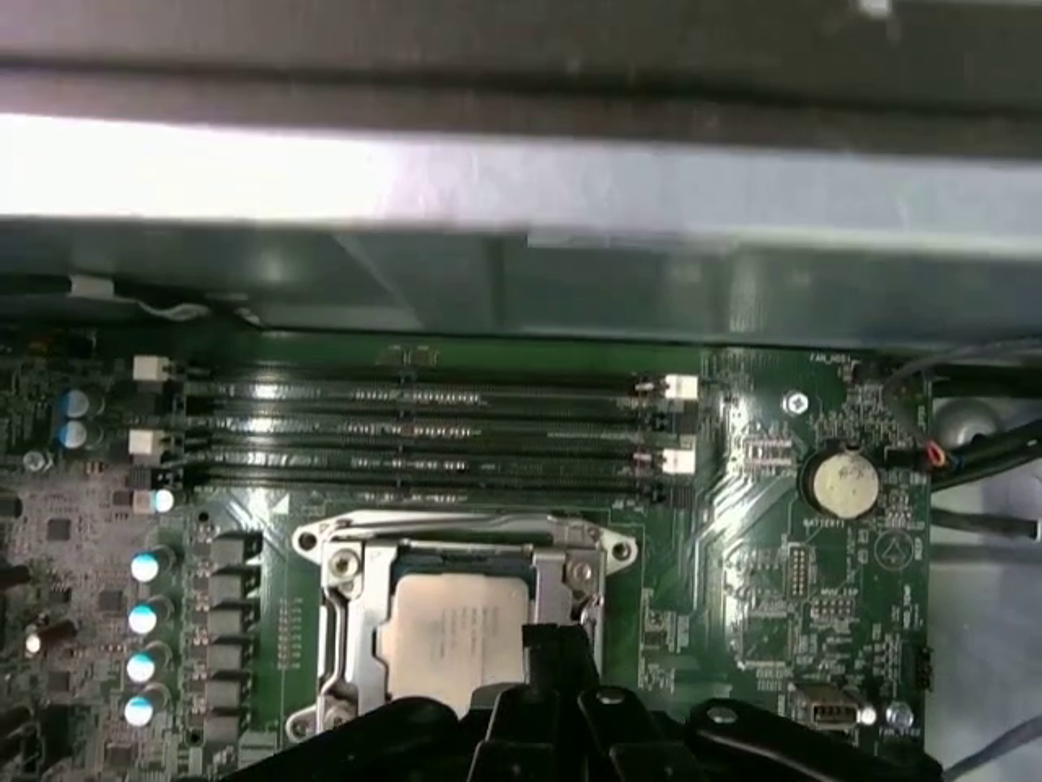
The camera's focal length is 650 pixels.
Q1. If every pixel's x is replaced by image width minus x, does the round coin battery at (842, 483) then sit to the left or right of the cpu?
A1. left

Q2. Would shifting the cpu to the right, in the camera's view, reduce its clearance from the round coin battery at (842, 483)?
A2. yes

